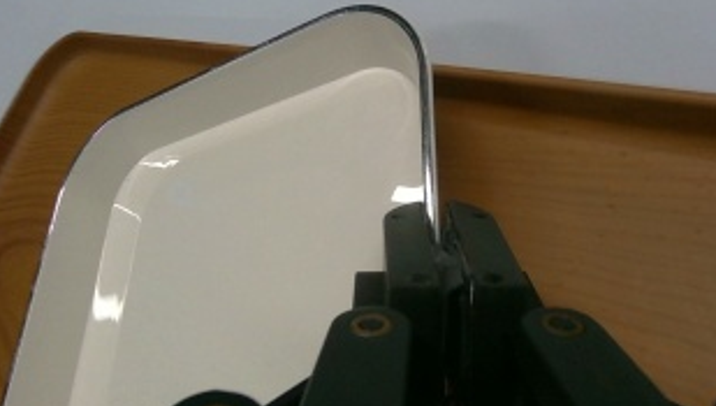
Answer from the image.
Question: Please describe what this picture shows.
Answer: A dark gripper is closed on the rim of a white, dark-edged rectangular dish, which is tilted above a brown wooden tray on a pale surface.

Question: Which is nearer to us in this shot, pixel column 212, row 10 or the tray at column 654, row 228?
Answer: The tray at column 654, row 228.

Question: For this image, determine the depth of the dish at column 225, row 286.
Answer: 166 mm.

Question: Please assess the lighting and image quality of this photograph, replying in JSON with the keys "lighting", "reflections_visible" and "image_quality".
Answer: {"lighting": "somewhat dim indoor light", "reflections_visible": true, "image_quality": "slightly soft, but the main objects are clear"}

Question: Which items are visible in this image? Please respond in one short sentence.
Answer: A white dish with a dark rim, a brown wooden tray, a dark gripper and a pale surface are visible.

